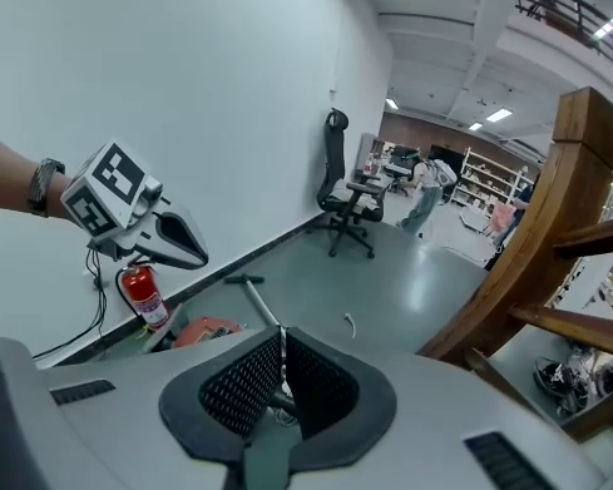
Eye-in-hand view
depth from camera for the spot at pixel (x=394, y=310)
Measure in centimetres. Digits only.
123.9
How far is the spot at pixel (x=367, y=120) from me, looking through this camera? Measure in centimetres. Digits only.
213.9
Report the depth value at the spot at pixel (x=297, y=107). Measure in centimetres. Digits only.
104.3
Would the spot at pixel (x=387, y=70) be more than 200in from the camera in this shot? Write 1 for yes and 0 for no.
0
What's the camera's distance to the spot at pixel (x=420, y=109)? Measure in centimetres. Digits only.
452.5
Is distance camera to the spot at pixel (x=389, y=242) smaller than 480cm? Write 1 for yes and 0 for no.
1
